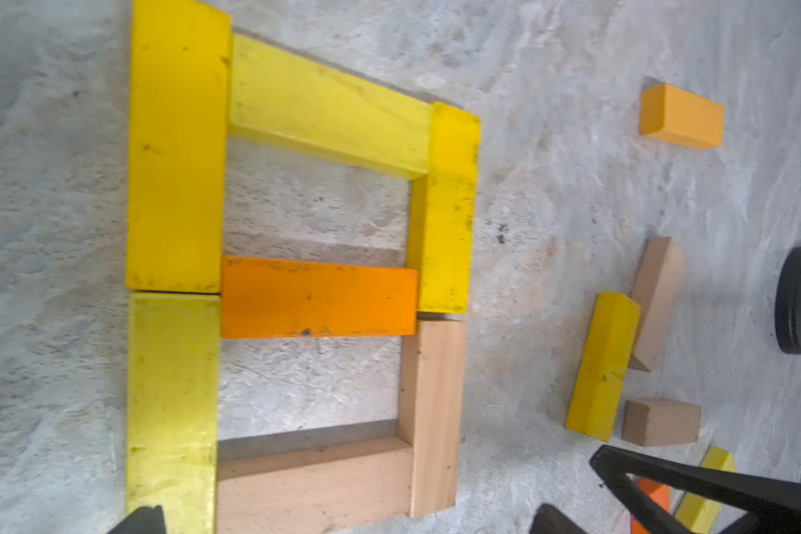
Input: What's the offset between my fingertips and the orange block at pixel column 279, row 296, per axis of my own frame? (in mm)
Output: 25 left, then 25 up, then 66 forward
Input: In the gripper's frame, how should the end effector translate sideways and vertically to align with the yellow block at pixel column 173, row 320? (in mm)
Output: 57 left, then 25 up
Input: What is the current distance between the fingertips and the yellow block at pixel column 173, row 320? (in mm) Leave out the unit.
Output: 79
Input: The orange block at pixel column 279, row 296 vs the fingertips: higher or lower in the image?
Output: higher
